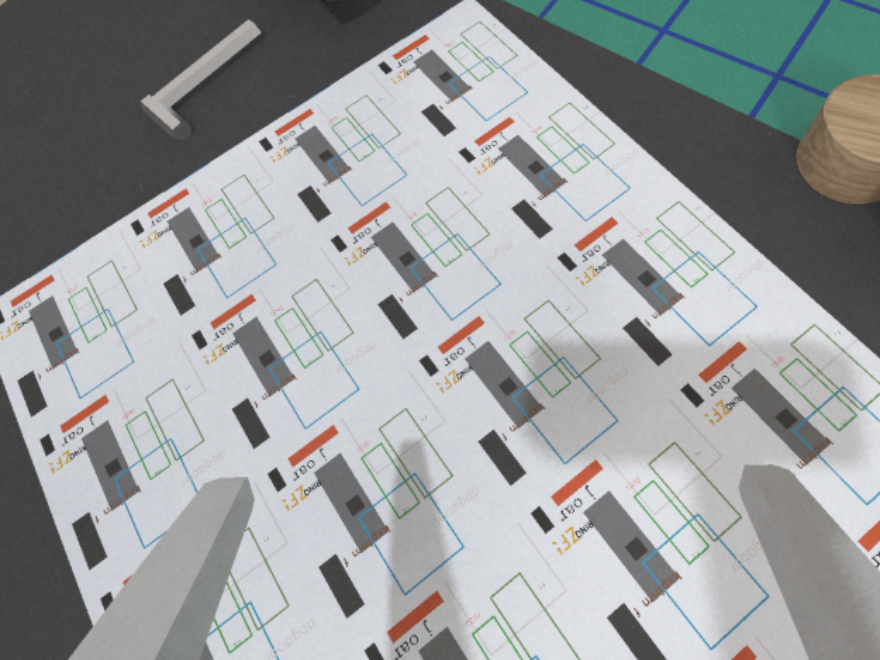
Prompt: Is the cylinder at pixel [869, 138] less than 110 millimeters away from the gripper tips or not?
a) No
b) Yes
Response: a)

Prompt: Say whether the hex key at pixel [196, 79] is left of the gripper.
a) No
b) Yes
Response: b)

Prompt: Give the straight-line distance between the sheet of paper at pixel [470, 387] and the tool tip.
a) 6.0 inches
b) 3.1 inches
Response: b)

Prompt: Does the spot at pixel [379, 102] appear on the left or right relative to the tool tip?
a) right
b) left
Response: b)

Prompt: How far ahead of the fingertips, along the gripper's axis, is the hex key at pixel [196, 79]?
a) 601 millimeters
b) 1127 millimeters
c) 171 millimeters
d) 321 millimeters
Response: c)

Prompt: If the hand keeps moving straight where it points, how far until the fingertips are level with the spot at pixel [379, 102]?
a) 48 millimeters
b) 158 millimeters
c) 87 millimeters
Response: b)

